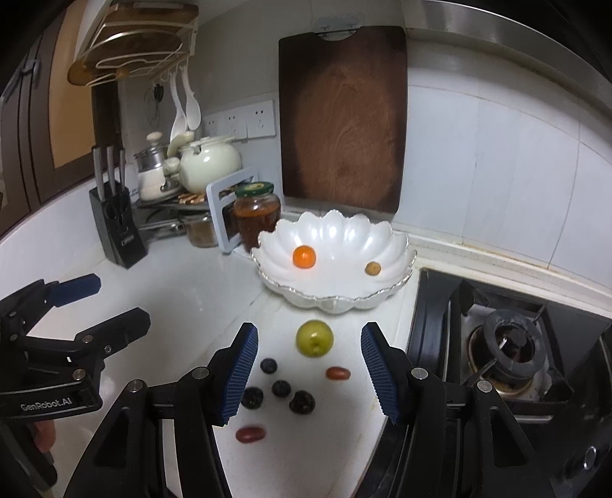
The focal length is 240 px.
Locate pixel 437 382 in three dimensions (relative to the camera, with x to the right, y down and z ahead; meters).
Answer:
(0.045, 0.042, 0.066)

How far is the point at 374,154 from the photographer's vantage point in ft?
1.320

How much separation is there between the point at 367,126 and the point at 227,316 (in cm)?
41.8

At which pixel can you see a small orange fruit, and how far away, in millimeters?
(304, 256), 433 millimeters

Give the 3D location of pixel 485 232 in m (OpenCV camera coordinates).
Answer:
(0.370, -0.065, 0.394)

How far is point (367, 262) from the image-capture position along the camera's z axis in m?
0.456

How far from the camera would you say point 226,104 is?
0.497 meters

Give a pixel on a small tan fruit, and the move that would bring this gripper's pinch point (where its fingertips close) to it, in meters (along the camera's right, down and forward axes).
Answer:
(372, 268), offset (0.111, -0.028, 0.282)

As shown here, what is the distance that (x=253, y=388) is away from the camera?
239mm

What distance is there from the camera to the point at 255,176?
0.562m

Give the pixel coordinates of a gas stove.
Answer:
(505, 349)

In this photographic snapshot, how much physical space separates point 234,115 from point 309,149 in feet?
0.814

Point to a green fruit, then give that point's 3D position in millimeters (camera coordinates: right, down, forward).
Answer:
[314,338], at (7, 91, 276)

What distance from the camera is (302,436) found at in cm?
20.4

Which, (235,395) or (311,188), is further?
(311,188)

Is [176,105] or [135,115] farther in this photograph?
[135,115]

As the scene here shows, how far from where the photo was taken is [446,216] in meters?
0.423

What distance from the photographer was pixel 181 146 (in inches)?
17.39

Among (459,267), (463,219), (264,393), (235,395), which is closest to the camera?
(235,395)

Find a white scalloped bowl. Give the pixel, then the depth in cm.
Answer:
(394, 245), 43.9 cm

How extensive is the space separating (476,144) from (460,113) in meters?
0.065

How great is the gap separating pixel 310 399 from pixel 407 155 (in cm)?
44.2
